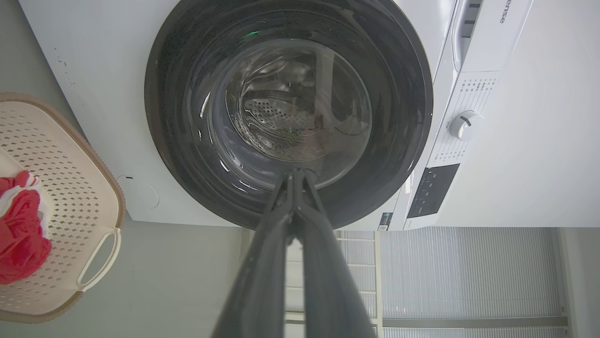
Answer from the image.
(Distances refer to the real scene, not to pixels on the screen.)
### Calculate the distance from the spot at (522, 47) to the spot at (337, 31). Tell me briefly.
Looks like 0.335m.

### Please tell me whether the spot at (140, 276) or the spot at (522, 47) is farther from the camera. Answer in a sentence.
The spot at (140, 276) is the more distant one.

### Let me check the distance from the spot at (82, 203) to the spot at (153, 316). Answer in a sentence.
That's roughly 0.561m.

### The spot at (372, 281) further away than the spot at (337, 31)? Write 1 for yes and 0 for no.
1

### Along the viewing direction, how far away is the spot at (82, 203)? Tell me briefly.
Estimated at 0.452m.

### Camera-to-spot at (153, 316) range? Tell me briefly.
Close to 0.781m.

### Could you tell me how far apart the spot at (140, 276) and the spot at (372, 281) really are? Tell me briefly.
Approximately 1.641m.

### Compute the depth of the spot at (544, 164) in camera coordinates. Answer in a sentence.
I'd say 0.521m.

